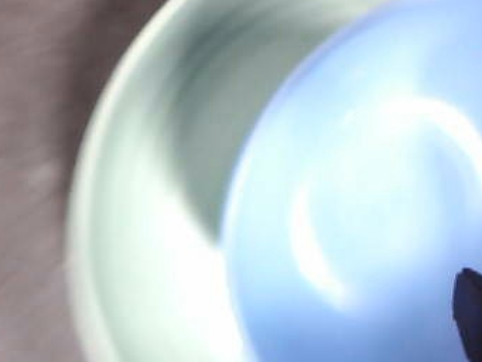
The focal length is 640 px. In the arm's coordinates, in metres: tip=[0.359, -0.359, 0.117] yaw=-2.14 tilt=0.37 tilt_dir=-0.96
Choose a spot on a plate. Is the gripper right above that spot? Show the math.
Plate: pixel (178, 106)
Spot straight below the gripper: (187, 227)
Gap right in the picture ≈ -0.003 m
Gap up in the picture ≈ 0.037 m
Picture right, in the arm's axes = (cos(yaw), sin(yaw)) = (cos(-2.14), sin(-2.14)) = (-0.539, -0.842)
Picture up, in the arm's axes = (-sin(yaw), cos(yaw)) = (0.842, -0.539)
Move = gap right × picture right + gap up × picture up = -0.003 × (-0.539, -0.842) + 0.037 × (0.842, -0.539) = (0.033, -0.017) m
Target = tip + move = (0.359, -0.359) + (0.033, -0.017) = (0.392, -0.376) m
Length of the move = √(0.033² + (-0.017)²) = 0.037 m
Lined up (within 0.02 m)? 0.037 ≥ 0.02, so no
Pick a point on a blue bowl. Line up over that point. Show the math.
Blue bowl: pixel (474, 127)
Spot straight below the gripper: (187, 227)
Gap right in the picture ≈ 0.093 m
Gap up in the picture ≈ 0.030 m
Picture right, in the arm's axes = (cos(yaw), sin(yaw)) = (cos(-2.14), sin(-2.14)) = (-0.539, -0.842)
Picture up, in the arm's axes = (-sin(yaw), cos(yaw)) = (0.842, -0.539)
Move = gap right × picture right + gap up × picture up = 0.093 × (-0.539, -0.842) + 0.030 × (0.842, -0.539) = (-0.025, -0.094) m
Target = tip + move = (0.359, -0.359) + (-0.025, -0.094) = (0.334, -0.453) m
Length of the move = √((-0.025)² + (-0.094)²) = 0.097 m
Lined up before moving (within 0.02 m)? 0.097 ≥ 0.02, so no
